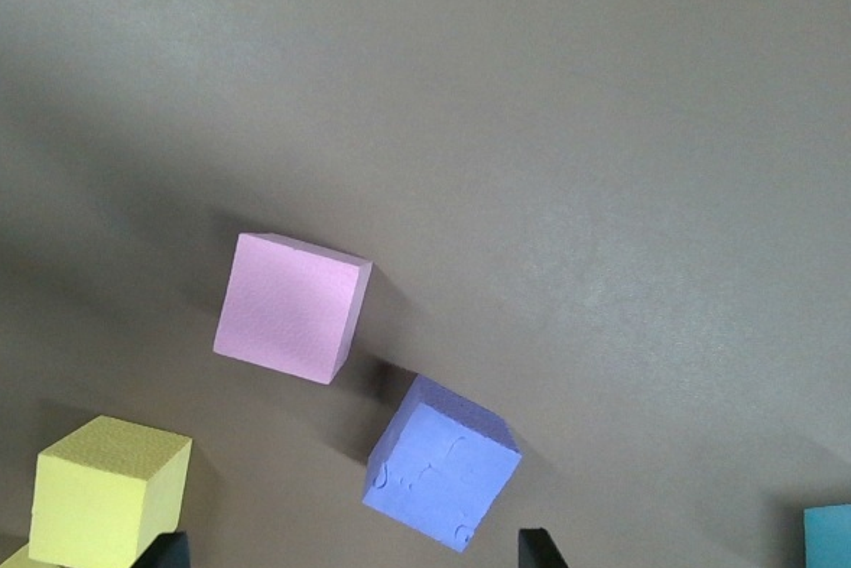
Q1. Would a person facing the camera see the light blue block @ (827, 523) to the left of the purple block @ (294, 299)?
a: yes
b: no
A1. a

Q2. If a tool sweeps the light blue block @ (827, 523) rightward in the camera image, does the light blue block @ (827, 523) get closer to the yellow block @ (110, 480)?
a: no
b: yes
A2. a

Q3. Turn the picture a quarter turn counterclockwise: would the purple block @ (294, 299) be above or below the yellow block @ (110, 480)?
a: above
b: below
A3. a

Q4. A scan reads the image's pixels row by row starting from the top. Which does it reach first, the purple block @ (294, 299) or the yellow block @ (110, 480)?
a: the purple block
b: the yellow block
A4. a

